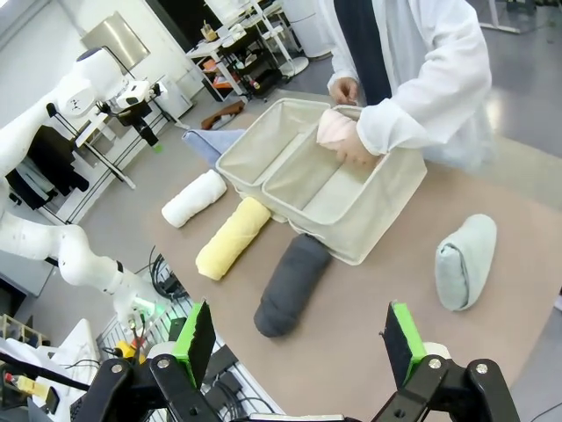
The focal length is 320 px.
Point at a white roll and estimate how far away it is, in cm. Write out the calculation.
Pixel: (207, 188)
Opposite edges: (185, 188), (202, 209)
Size in the image = √((202 - 185)² + (209 - 188)²) = 27 px
Real size ≈ 8.3 cm
Distance from the camera = focal length · real size / size in the image = 320 · 8.3 / 27 = 98.4 cm
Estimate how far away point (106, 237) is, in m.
3.142
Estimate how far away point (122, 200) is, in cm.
345.4
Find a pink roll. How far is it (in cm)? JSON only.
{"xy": [336, 127], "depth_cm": 65.8}
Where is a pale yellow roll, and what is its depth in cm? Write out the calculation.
Pixel: (237, 233)
Opposite edges: (219, 229), (243, 249)
Size in the image = √((243 - 219)² + (249 - 229)²) = 31 px
Real size ≈ 7.5 cm
Distance from the camera = focal length · real size / size in the image = 320 · 7.5 / 31 = 77.4 cm
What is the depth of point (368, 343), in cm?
51.1
